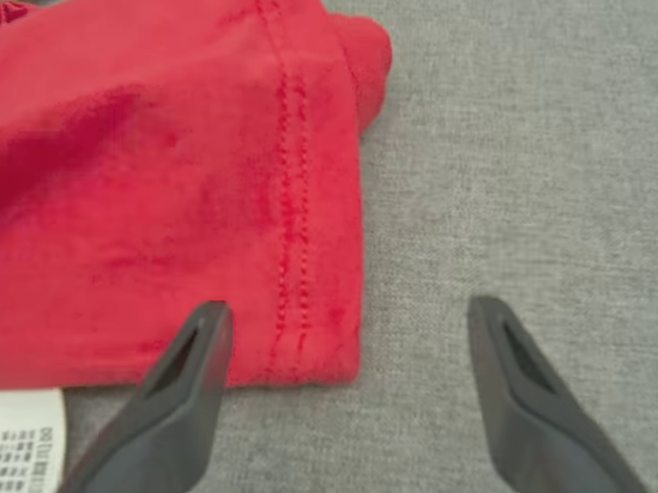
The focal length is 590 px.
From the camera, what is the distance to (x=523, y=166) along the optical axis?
154 millimetres

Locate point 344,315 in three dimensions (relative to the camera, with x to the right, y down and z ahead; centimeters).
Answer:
(0.3, 1.4, 11.9)

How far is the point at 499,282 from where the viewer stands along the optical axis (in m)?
0.14

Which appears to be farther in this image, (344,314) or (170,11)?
(170,11)

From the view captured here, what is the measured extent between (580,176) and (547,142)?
0.01m

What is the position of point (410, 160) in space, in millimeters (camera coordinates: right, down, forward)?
(21, -22, 157)

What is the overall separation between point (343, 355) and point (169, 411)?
0.140 feet

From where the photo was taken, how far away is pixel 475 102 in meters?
0.17

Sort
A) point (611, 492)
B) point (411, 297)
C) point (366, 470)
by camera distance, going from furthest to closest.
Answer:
1. point (411, 297)
2. point (366, 470)
3. point (611, 492)

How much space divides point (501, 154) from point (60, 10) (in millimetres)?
130

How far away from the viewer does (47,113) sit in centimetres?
12.0

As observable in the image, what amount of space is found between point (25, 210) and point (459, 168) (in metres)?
0.10

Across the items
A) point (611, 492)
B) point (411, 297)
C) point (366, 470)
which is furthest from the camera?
point (411, 297)

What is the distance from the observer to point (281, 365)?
0.12 meters

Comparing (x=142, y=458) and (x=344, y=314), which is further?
(x=344, y=314)

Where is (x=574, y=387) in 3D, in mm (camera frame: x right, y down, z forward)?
(51, 29, 120)

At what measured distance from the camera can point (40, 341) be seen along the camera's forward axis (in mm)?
118

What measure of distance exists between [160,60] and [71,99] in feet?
0.07

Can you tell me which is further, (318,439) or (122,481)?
(318,439)

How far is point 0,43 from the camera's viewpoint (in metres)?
0.16

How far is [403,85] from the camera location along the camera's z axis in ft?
0.57

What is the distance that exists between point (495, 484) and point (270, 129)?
8.6 centimetres

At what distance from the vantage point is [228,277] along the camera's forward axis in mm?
123
